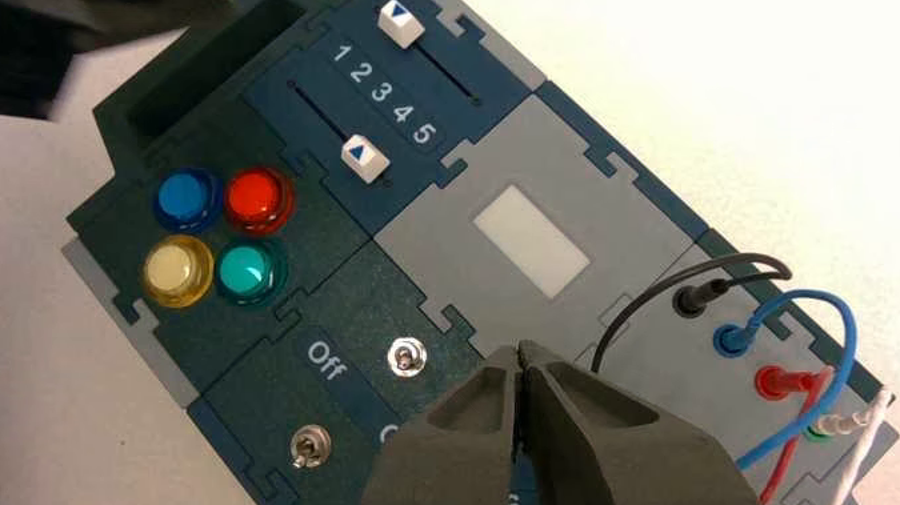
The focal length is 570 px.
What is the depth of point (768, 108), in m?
0.343
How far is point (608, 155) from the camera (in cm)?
25.3
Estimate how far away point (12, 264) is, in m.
0.351
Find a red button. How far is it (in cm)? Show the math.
Location: (259, 191)
Opposite edges: (260, 167), (260, 235)
Span in pixels = 235 − 167 = 68 px
Physical span ≈ 3.0 cm
Distance = focal length × physical span / span in pixels = 570 × 3.0 / 68 = 25.1 cm
